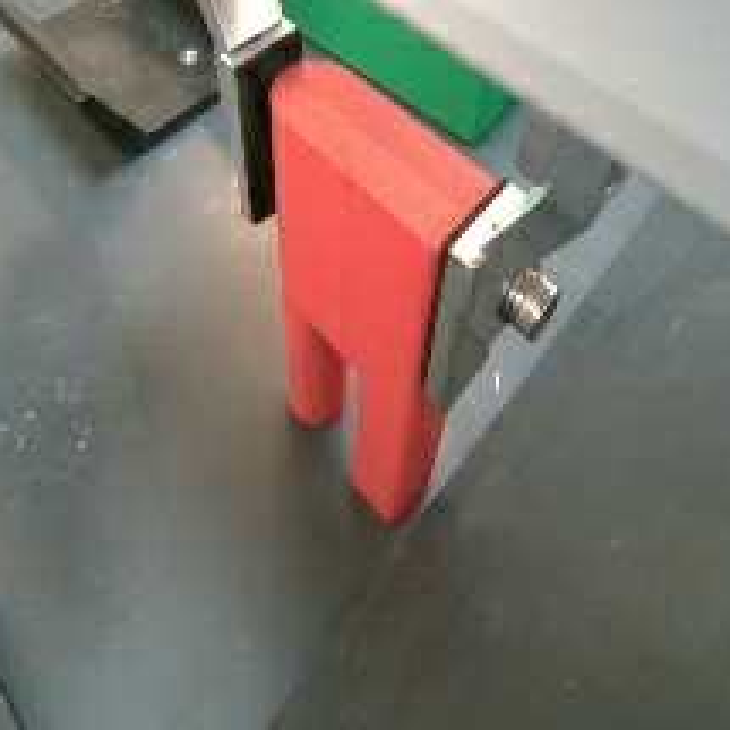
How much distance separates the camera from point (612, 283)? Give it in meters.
0.231 meters
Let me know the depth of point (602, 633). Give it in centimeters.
11.2 centimeters
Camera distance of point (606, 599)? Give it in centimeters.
11.8 centimeters
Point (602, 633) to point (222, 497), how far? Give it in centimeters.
12.9 centimeters
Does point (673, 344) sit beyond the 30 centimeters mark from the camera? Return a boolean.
False
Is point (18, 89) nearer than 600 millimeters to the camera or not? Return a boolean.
True
